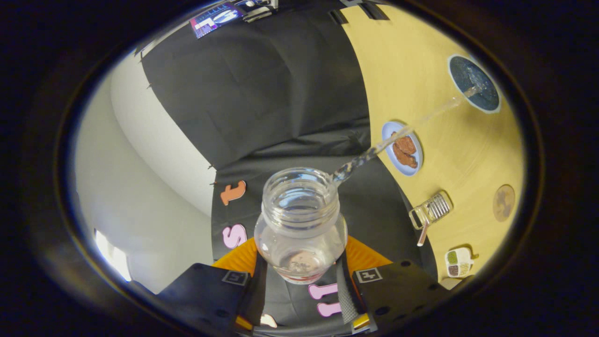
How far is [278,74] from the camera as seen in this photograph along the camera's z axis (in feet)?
2.361

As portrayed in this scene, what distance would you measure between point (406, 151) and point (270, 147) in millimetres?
1016

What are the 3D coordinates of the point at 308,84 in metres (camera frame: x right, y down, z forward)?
(0.031, -0.626, 0.777)

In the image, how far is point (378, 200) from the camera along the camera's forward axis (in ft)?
2.067

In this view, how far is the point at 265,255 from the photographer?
9.3 cm

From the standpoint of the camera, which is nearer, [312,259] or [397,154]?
[312,259]

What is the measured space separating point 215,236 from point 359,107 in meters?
1.479

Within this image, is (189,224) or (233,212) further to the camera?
(189,224)

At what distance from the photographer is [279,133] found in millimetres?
1108

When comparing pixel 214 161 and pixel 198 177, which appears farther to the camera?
pixel 198 177

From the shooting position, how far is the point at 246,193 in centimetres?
103.9

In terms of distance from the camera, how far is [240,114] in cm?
96.1

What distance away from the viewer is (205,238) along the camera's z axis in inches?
78.99

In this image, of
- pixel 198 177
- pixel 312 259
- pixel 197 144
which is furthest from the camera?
pixel 198 177

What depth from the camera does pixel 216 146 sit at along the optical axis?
1202mm

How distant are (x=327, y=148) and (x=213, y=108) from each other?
0.891 meters

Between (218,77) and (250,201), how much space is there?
3.205ft

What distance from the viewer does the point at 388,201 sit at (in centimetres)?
60.7

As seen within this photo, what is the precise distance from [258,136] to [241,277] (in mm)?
1187

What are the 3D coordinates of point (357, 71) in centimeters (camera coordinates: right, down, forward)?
(32.6, -70.6, 67.8)

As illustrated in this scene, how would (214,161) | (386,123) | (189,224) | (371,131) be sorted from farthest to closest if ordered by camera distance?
(189,224), (214,161), (371,131), (386,123)

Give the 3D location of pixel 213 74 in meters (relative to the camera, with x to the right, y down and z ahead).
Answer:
(-0.569, -0.725, 0.636)

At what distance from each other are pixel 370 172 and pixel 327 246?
2.324ft
